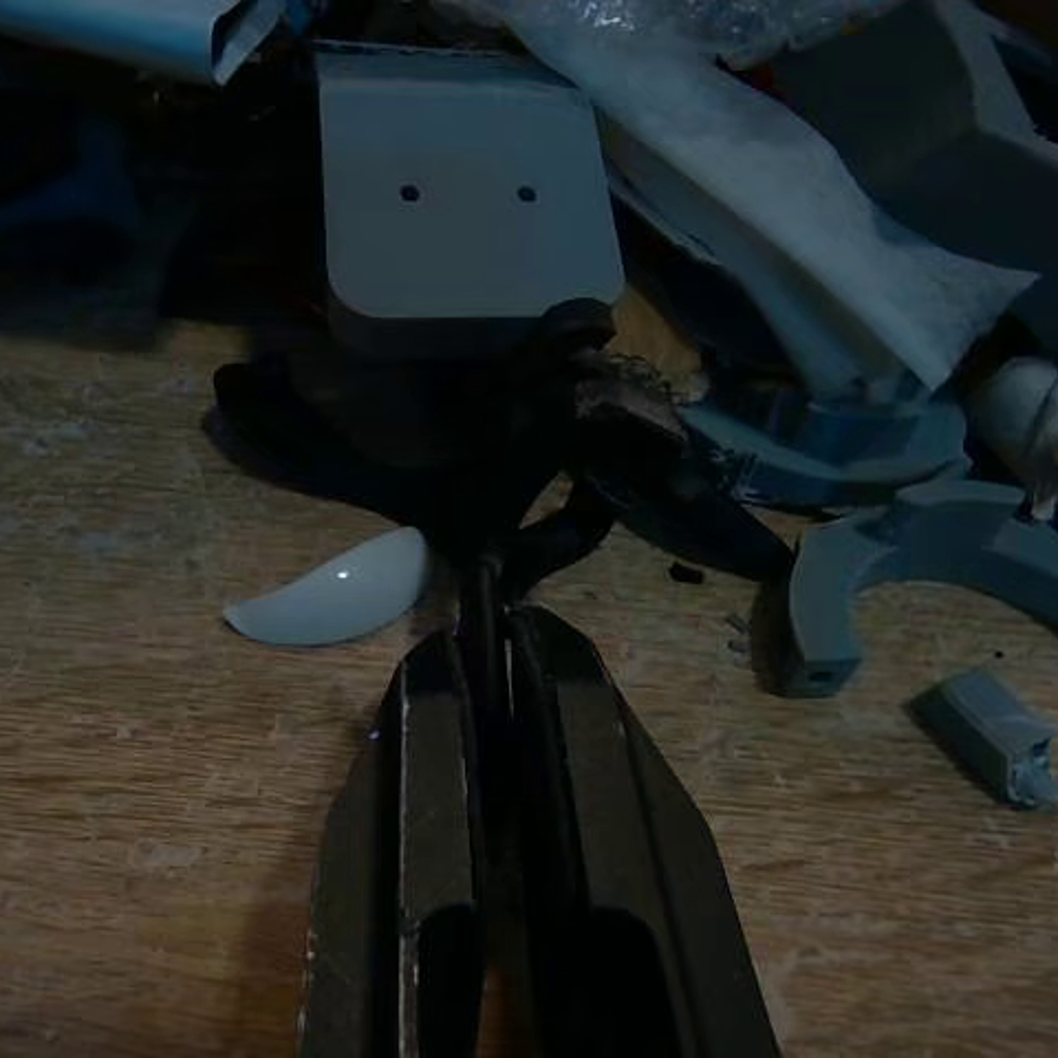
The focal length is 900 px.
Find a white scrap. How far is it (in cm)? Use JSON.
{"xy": [331, 598], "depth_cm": 13.2}
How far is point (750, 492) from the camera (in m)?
0.162
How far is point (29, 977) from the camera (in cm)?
9.7
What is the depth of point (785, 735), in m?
0.129
